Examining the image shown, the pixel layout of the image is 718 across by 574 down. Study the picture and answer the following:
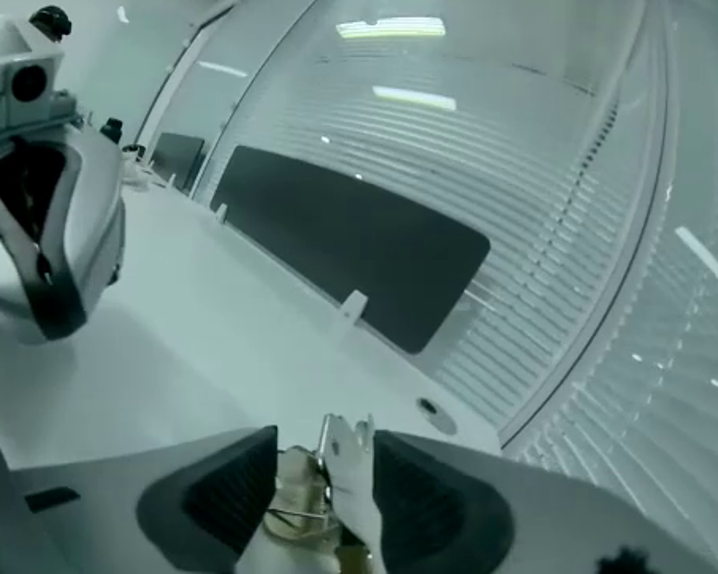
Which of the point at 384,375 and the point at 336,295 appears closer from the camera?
the point at 384,375

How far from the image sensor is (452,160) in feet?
1.446

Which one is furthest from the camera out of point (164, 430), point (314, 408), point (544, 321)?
point (544, 321)

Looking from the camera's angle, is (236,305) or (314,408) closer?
(314,408)

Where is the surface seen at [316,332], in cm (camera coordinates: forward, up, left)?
(33.9, -6.6, 6.2)

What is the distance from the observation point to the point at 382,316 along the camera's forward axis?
1.406 feet

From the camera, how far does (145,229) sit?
0.326 metres

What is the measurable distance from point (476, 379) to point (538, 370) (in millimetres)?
114

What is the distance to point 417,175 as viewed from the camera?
46.6 centimetres

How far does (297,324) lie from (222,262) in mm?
191

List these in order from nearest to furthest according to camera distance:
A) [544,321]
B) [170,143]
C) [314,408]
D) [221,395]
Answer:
1. [221,395]
2. [314,408]
3. [544,321]
4. [170,143]

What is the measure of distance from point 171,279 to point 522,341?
558 mm

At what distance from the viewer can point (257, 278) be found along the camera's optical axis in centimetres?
40.2

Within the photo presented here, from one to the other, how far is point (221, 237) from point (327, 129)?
1.248 feet

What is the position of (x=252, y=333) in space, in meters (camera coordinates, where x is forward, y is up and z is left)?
(0.252, -0.053, 0.121)

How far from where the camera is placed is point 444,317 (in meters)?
0.388

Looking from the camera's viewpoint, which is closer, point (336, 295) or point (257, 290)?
point (257, 290)

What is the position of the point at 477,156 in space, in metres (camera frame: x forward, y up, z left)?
(0.422, 0.251, -0.232)

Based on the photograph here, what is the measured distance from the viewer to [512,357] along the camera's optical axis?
39.3 cm

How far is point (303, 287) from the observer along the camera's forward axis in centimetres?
47.7

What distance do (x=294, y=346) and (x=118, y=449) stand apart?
210 millimetres

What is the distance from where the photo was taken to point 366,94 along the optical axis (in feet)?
1.700

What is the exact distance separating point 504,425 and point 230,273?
552mm
